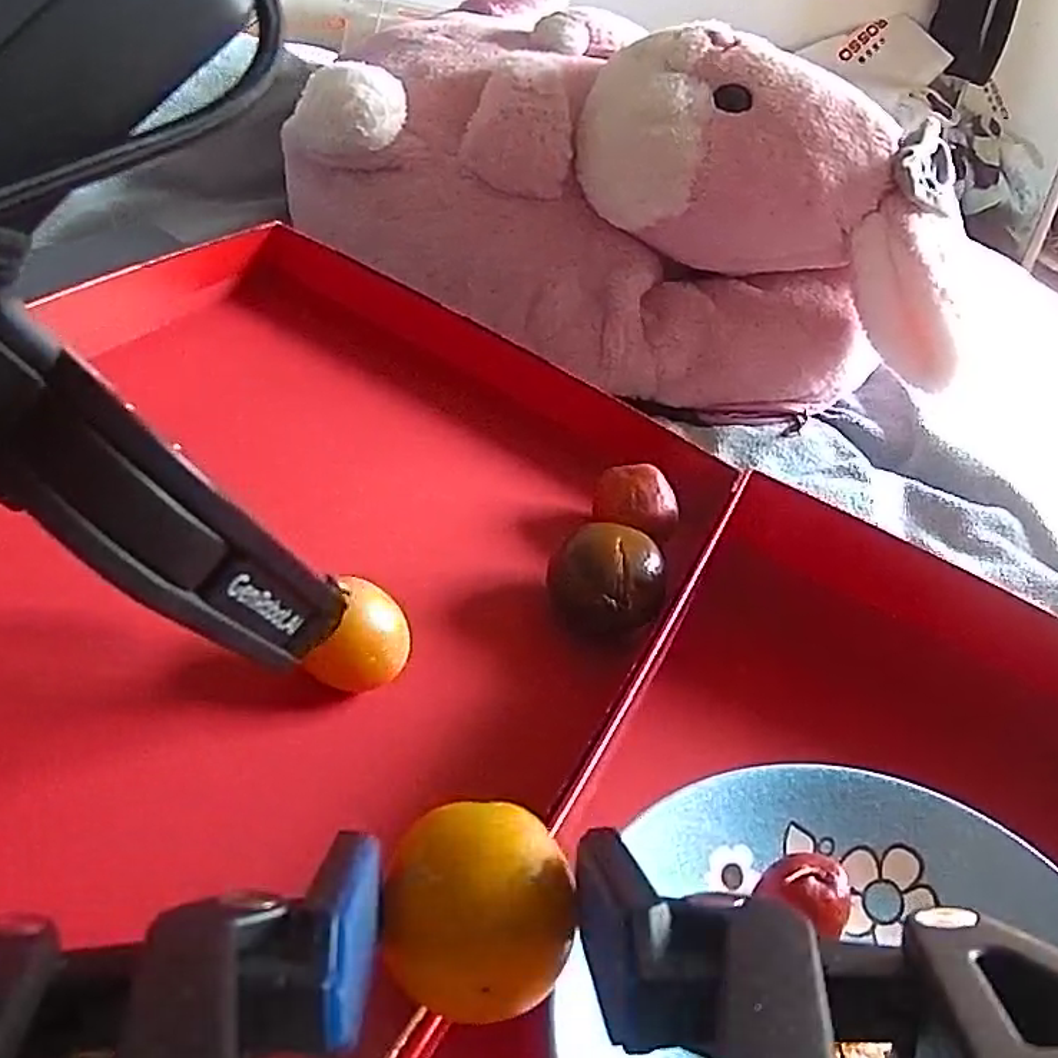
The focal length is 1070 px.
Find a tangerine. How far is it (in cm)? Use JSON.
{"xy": [481, 881], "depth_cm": 13.3}
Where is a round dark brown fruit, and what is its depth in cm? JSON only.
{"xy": [609, 577], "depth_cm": 33.7}
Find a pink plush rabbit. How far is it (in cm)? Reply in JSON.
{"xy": [687, 215], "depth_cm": 50.4}
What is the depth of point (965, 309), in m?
0.51
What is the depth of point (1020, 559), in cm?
48.8
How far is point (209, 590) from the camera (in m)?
0.15
